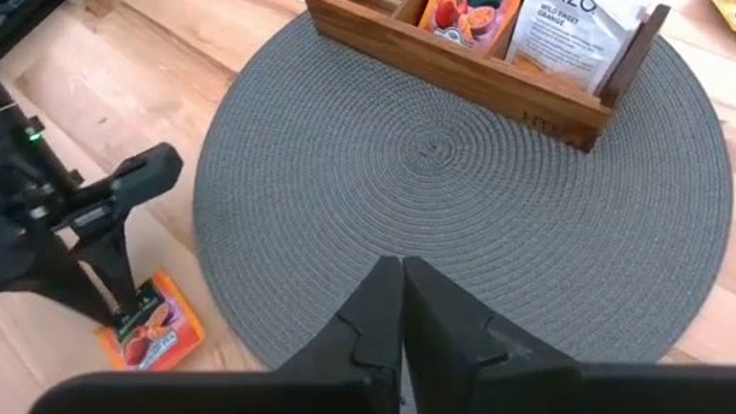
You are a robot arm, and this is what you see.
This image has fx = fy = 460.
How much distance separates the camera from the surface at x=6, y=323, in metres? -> 0.350 m
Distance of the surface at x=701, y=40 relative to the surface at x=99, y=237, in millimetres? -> 435 mm
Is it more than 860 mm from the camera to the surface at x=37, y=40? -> no
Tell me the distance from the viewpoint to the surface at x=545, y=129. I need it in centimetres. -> 31.7 cm
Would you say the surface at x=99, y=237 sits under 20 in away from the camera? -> yes
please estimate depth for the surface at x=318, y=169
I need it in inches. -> 13.6 in
